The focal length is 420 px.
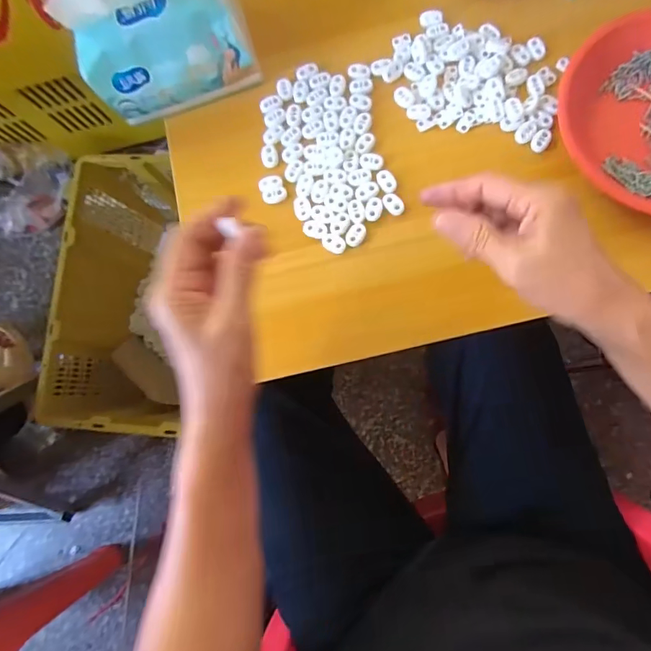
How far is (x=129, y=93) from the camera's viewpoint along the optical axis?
409mm

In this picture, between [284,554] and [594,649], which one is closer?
[594,649]

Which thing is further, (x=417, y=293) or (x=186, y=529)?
(x=417, y=293)

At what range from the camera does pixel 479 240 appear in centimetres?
26.7

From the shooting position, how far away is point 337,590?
17.30 inches

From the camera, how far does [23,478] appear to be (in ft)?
2.913

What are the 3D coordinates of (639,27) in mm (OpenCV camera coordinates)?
(285, -269, 353)

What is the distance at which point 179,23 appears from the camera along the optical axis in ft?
1.230

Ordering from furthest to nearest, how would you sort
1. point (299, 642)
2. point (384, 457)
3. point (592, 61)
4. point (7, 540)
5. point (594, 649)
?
point (7, 540) → point (384, 457) → point (299, 642) → point (592, 61) → point (594, 649)

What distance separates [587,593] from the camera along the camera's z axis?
29.7 cm

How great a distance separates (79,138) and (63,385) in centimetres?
55.9

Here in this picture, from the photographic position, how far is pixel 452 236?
27.5 centimetres

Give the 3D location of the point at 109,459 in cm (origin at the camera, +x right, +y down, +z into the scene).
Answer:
(-45.4, 29.0, 97.1)

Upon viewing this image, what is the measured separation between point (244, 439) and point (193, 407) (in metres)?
0.045

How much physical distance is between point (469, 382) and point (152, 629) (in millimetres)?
359

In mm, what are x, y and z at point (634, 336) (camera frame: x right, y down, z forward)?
(186, 7, 236)

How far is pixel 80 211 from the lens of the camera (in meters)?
0.801

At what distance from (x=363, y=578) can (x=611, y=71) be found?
0.554 metres

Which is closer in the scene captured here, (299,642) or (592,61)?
(592,61)

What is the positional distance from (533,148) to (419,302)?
17.7 cm

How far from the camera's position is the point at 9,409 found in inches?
34.19

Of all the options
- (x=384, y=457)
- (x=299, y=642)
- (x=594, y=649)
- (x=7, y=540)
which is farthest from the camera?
(x=7, y=540)

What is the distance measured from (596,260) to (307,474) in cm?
35.3
